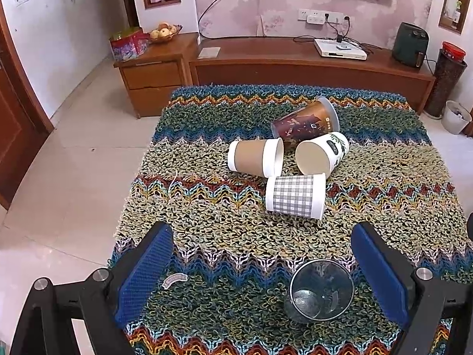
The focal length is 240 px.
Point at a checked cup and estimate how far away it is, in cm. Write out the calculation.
Pixel: (295, 196)
Endpoints: (266, 190), (325, 197)
Span in the image = √((325 − 266)² + (197 − 190)²) = 59 px
True span ≈ 8.6 cm
Distance from the camera = focal length × true span ÷ span in the image = 240 × 8.6 ÷ 59 = 35.0 cm
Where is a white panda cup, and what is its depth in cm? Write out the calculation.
Pixel: (321, 153)
Endpoints: (317, 137), (330, 175)
Span in the image = √((330 − 317)² + (175 − 137)²) = 40 px
True span ≈ 6.6 cm
Distance from the camera = focal length × true span ÷ span in the image = 240 × 6.6 ÷ 40 = 39.6 cm
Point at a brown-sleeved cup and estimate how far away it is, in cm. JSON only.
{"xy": [255, 157], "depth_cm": 38.7}
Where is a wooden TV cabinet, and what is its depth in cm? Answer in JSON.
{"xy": [298, 69], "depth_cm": 143.6}
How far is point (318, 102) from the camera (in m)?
0.452
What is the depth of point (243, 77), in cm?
149.3
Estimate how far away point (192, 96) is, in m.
0.607
